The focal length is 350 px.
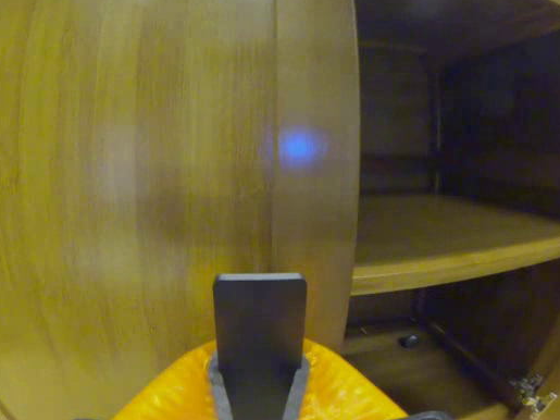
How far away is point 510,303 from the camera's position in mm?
365

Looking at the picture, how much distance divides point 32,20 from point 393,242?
28.6 cm

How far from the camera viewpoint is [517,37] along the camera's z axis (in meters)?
0.288

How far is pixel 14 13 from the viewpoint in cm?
11.0

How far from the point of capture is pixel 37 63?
0.120 metres

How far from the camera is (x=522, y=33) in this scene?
267 millimetres

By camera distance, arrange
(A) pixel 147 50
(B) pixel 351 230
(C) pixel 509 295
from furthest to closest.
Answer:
(C) pixel 509 295
(B) pixel 351 230
(A) pixel 147 50

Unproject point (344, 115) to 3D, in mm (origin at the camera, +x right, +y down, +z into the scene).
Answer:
(29, -46, 146)

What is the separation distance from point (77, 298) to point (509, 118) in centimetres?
47.9

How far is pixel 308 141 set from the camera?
146 millimetres

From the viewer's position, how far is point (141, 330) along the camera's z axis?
0.521 ft

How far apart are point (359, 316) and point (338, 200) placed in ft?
1.715

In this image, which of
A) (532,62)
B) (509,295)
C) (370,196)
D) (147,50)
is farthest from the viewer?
(370,196)

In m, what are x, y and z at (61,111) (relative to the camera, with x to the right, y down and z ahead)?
(-0.098, -0.048, 0.128)

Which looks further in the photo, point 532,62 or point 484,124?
point 484,124

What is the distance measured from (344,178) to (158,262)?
9.4 cm

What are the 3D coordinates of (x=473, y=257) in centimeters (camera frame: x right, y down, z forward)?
(12.9, 3.9, 20.5)

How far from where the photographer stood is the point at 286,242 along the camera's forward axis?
156 millimetres

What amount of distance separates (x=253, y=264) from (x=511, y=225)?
0.259m

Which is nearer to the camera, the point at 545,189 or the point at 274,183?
the point at 274,183

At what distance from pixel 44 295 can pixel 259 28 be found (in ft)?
0.605

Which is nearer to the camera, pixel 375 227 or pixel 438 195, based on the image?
pixel 375 227

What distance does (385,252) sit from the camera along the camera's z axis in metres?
0.229
